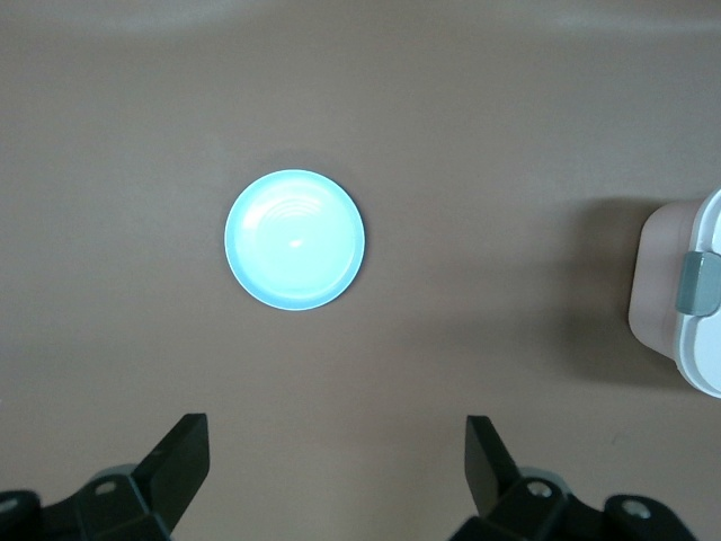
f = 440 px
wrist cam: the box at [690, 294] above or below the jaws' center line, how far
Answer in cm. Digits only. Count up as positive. 1.8
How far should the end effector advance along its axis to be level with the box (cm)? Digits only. 27.9
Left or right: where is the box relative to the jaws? right
